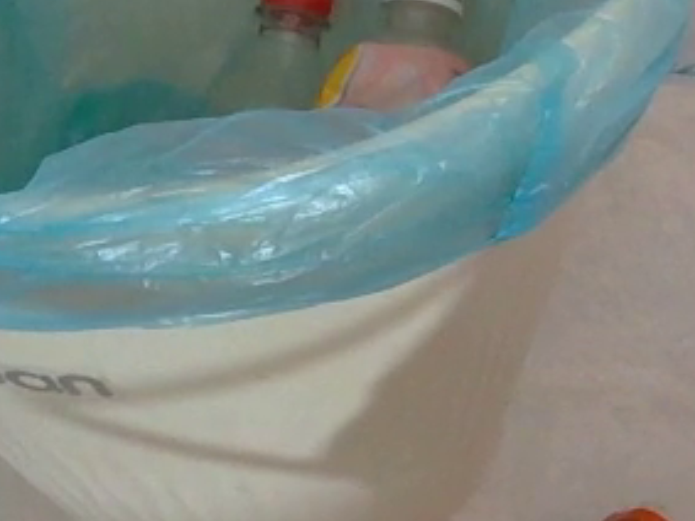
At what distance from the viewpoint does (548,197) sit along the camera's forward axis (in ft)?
0.629

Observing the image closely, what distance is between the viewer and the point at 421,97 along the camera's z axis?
34.0 cm

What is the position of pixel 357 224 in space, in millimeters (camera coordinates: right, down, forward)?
(2, -6, 162)

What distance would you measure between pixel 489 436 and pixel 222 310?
24.9 centimetres

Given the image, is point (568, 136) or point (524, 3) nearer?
point (568, 136)

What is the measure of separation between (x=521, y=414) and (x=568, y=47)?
306 mm

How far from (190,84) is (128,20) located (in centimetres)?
4.7

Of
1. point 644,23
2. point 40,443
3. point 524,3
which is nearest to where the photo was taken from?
point 644,23

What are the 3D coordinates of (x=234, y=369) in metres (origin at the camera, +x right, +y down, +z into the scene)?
(-0.023, 0.023, 0.203)

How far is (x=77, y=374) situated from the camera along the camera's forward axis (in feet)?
0.667

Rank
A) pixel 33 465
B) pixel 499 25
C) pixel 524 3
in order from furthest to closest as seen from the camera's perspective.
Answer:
pixel 499 25, pixel 524 3, pixel 33 465

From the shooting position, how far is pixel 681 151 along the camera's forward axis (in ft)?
1.768

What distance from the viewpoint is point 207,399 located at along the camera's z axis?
0.216 m

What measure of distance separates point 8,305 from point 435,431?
0.161 meters

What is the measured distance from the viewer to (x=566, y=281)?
0.491 meters

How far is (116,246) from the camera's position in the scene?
0.493 feet

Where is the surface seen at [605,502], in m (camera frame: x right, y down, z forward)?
(0.116, 0.108, 0.424)

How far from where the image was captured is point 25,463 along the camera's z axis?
290 mm

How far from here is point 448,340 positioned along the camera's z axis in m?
0.229

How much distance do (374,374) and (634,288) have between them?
300 millimetres

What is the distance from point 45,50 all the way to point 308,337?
24.6 cm

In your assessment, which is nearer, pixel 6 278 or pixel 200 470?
pixel 6 278

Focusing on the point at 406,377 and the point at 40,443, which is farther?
the point at 40,443
